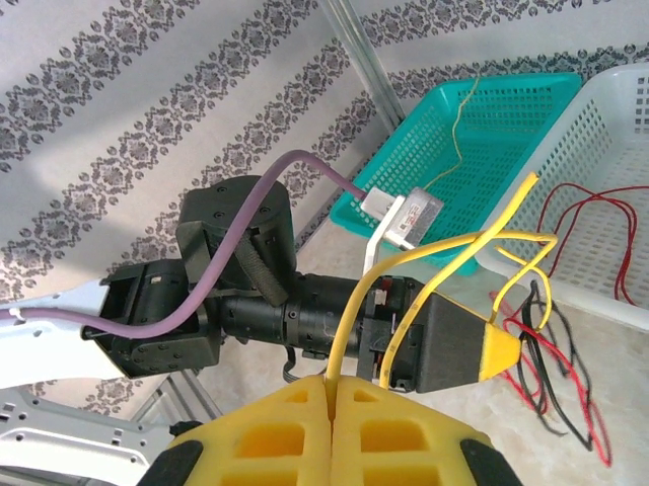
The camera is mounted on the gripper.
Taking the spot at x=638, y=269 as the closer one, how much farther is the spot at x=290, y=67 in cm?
About 34.3 centimetres

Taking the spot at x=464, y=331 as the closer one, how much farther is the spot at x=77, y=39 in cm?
About 34.7 centimetres

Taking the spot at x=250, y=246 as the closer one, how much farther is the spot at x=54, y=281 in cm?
About 41.1 centimetres

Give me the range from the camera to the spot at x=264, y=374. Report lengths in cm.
About 66.6 centimetres

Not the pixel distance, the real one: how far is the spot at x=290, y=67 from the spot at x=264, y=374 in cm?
About 58.4 centimetres

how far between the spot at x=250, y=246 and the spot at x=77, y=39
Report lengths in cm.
About 56.2 centimetres

